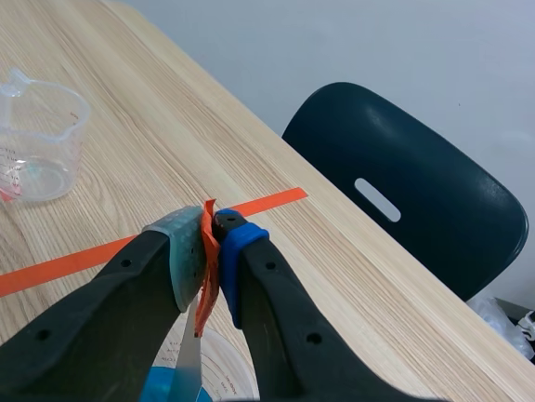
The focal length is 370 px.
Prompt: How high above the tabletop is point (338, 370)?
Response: 0.223 meters.

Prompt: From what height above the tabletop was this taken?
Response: 0.274 meters.

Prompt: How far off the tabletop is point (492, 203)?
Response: 0.054 meters.

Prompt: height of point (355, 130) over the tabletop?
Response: 0.021 meters.

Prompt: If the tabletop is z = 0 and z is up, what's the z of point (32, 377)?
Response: 0.212 meters.

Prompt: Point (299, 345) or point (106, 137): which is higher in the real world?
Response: Point (299, 345).

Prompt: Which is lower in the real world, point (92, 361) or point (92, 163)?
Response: Point (92, 163).

